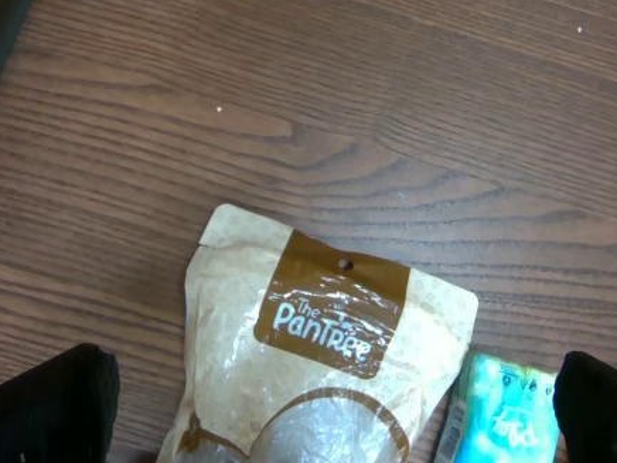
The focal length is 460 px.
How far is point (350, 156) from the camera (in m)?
0.27
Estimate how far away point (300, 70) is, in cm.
27.9
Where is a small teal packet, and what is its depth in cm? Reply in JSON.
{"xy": [503, 429], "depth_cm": 22.9}
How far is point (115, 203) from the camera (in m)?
0.26
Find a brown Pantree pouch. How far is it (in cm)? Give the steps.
Location: (329, 330)
Edge pixels: (185, 330), (431, 412)
Apparent size = √((431 - 185)² + (412 - 330)²) = 259 px
Real size ≈ 13.3 cm
Distance from the camera = focal length × real size / apparent size = 460 × 13.3 / 259 = 23.6 cm
